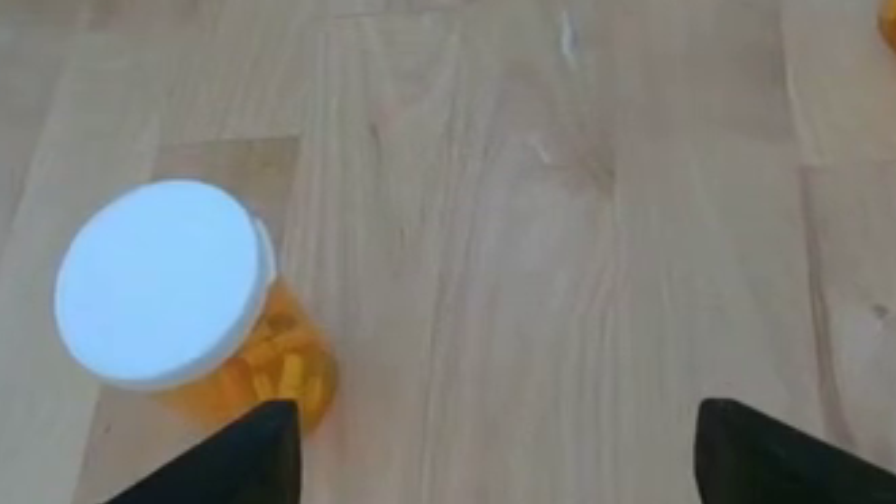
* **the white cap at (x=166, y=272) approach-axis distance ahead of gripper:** 6.9 centimetres
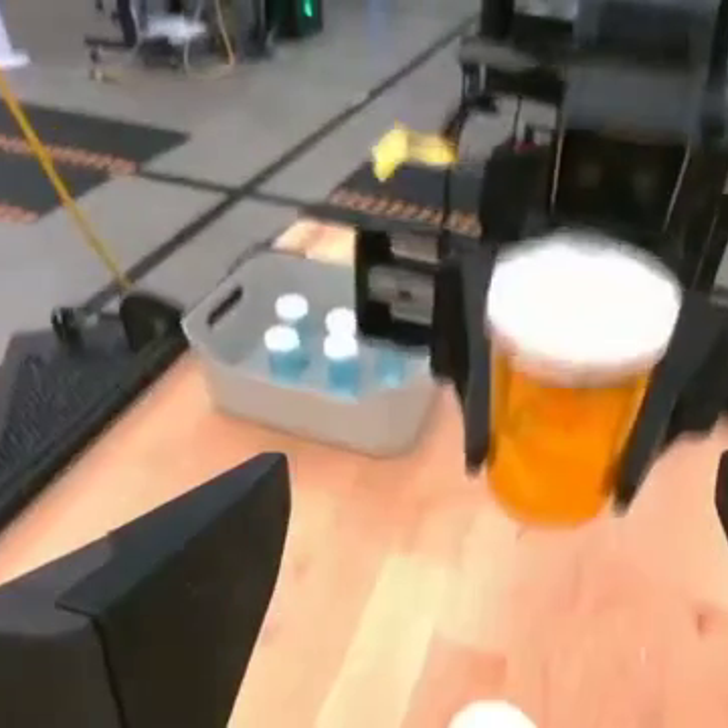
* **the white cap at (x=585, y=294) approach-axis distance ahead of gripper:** 5.6 centimetres
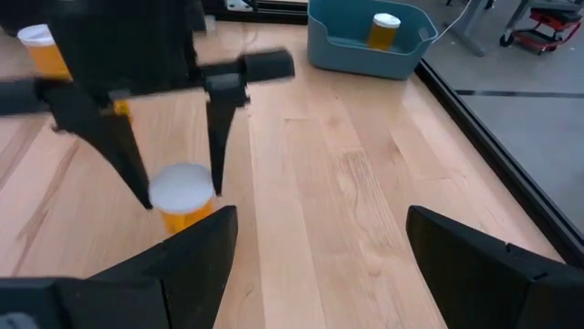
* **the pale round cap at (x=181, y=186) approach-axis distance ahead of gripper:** 9.7 centimetres
